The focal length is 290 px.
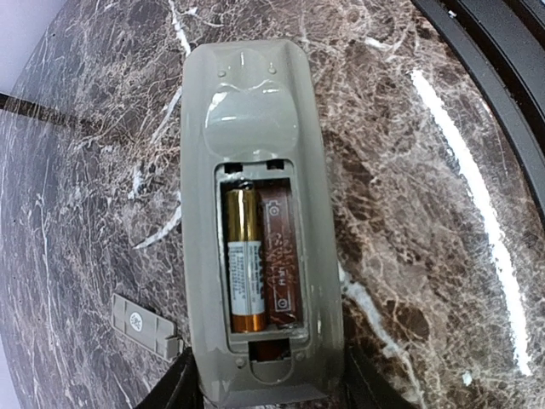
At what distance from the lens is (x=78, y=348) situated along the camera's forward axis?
7.25 inches

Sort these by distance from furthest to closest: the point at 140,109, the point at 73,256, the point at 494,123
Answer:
the point at 73,256 > the point at 140,109 > the point at 494,123

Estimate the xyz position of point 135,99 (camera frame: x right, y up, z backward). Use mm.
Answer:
(-85, 69, -169)

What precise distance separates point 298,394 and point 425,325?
1.89 inches

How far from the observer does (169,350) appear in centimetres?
12.9

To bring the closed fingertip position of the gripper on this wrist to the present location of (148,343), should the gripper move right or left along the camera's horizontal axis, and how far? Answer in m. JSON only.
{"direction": "left", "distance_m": 0.067}

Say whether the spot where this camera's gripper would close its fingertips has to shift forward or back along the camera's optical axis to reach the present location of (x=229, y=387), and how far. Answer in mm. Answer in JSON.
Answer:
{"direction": "back", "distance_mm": 17}

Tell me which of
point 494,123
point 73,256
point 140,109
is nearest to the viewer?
point 494,123

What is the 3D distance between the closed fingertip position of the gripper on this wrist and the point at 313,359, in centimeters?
2.1

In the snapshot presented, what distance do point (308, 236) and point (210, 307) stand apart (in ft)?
0.115

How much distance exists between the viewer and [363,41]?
4.06 inches

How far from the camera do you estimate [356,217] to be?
0.100m

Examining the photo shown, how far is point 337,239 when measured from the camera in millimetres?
102

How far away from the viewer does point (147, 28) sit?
17.7cm

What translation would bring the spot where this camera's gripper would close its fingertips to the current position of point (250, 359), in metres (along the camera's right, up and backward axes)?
(-0.007, 0.009, 0.015)

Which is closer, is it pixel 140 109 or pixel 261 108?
pixel 261 108

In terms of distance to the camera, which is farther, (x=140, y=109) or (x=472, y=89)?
(x=140, y=109)

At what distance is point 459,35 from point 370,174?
7.0 centimetres

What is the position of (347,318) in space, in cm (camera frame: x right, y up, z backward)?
(3.0, -4.0, -9.7)

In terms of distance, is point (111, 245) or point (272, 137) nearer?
point (272, 137)

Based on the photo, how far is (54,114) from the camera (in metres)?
0.248

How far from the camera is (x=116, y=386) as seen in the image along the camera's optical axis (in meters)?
0.158

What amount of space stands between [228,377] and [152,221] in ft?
0.321

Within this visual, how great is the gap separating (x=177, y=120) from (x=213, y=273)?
0.319ft

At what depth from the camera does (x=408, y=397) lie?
0.082m

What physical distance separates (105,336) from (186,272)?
137mm

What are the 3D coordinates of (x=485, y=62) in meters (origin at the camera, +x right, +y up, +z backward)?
(0.083, 0.054, -0.079)
